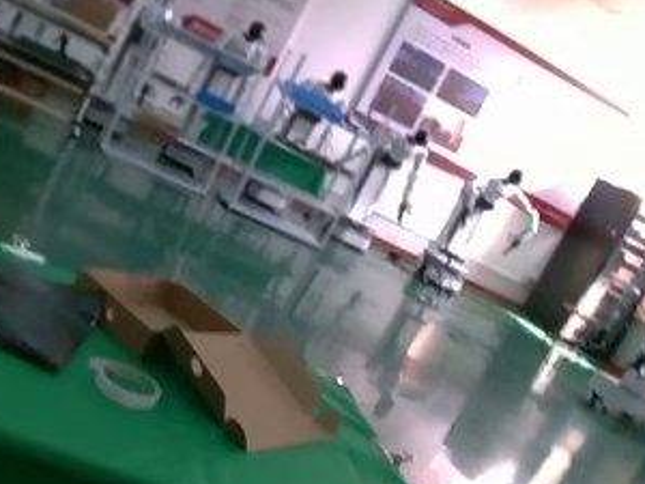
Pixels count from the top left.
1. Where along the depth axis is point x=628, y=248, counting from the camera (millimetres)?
Point x=628, y=248 lies at roughly 7710 mm from the camera.
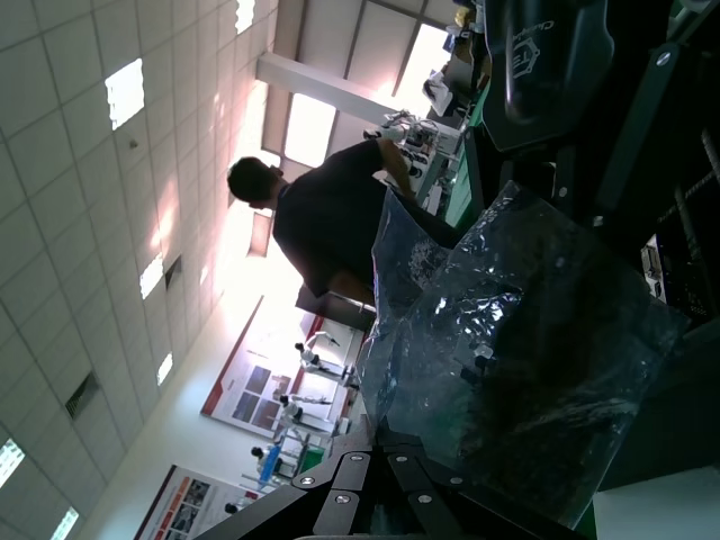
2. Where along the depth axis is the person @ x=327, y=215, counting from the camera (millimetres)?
The person @ x=327, y=215 lies at roughly 1559 mm from the camera.
